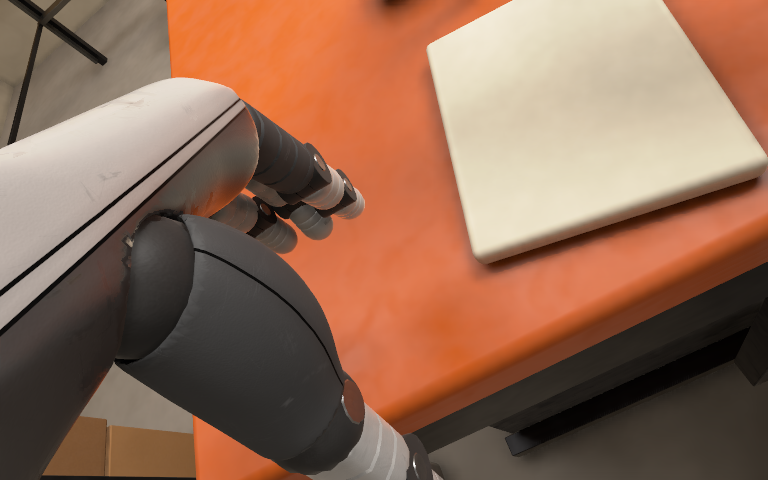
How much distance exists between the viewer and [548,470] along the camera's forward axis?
1.009m

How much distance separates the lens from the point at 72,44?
10.236ft

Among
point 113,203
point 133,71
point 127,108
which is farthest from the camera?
point 133,71

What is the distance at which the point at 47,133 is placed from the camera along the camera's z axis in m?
0.097

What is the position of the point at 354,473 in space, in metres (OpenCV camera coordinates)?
(-0.009, 0.070, 0.142)

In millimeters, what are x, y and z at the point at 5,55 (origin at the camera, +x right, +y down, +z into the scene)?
(-3182, -1551, 3972)

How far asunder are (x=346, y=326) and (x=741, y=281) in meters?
0.314

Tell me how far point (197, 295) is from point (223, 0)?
29.42 inches

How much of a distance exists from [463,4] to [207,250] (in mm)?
427

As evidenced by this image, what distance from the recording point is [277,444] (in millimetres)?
121

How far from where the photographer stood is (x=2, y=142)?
3.720m

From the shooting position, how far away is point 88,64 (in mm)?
3490

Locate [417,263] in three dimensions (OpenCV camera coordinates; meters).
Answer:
(0.025, 0.018, 0.352)

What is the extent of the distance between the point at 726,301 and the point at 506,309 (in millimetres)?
239

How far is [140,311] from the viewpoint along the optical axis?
0.092 m

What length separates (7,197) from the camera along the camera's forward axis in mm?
76

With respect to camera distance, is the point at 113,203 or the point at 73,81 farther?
the point at 73,81

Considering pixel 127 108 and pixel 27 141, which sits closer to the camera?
pixel 27 141

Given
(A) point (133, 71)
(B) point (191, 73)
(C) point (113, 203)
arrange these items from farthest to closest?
(A) point (133, 71) > (B) point (191, 73) > (C) point (113, 203)

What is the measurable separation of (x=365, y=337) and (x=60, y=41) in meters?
4.900

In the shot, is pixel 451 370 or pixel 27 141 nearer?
pixel 27 141

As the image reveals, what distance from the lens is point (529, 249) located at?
308 mm

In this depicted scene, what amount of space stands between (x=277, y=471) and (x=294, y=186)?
234mm
